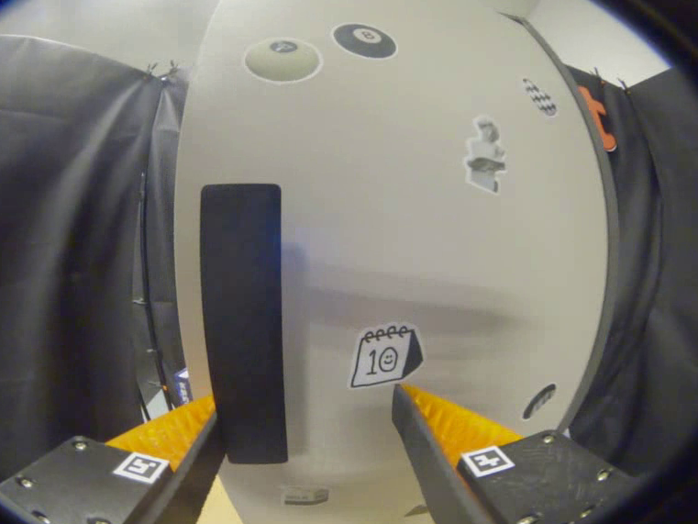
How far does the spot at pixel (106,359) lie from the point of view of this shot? 62.2 centimetres.
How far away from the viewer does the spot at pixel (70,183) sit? 49.6 centimetres.
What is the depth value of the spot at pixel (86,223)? 57.2 centimetres.
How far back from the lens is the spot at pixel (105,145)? 59.2 centimetres.
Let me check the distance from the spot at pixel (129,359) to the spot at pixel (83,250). 42.0 centimetres.
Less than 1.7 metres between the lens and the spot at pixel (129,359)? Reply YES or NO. YES.
